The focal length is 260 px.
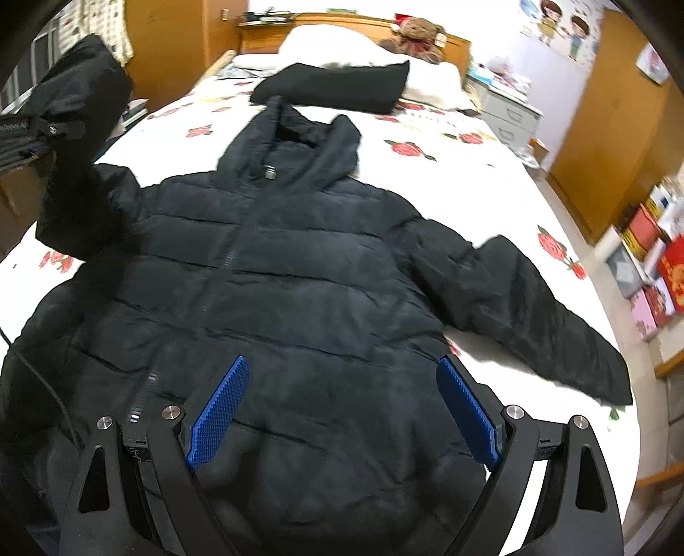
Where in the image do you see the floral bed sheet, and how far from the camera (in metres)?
(483, 170), 0.563 metres

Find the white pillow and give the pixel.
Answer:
(342,43)

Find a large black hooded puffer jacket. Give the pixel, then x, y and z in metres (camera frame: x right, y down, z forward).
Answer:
(308, 273), at (-0.030, -0.012, 0.250)

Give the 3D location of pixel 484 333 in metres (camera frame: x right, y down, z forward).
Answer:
(0.142, 0.046, 0.228)

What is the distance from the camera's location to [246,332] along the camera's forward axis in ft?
0.659

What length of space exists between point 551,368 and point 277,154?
539mm

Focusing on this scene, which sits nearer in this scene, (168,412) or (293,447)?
(168,412)

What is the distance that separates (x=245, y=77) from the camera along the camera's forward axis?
1.026 m

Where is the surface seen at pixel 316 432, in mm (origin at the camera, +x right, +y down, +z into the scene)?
(-15, 94, 151)

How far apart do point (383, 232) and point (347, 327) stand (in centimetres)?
14.3

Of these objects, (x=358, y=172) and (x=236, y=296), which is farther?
(x=358, y=172)

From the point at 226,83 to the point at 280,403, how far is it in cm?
150.0

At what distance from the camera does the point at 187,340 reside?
0.186 meters

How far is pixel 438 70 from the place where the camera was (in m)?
0.815

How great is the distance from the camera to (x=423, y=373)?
0.185 m

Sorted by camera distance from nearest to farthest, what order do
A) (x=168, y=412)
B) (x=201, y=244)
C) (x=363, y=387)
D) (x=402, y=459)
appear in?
1. (x=168, y=412)
2. (x=402, y=459)
3. (x=363, y=387)
4. (x=201, y=244)

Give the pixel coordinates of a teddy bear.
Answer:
(417, 36)

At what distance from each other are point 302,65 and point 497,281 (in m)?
0.994

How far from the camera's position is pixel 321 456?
0.139 meters

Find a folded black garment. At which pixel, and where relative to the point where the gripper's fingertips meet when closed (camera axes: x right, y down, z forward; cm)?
(337, 86), offset (-1.0, -69.2, 54.8)

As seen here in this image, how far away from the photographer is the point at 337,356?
0.639ft

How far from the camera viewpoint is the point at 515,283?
24.3cm

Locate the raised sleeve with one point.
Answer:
[81,94]
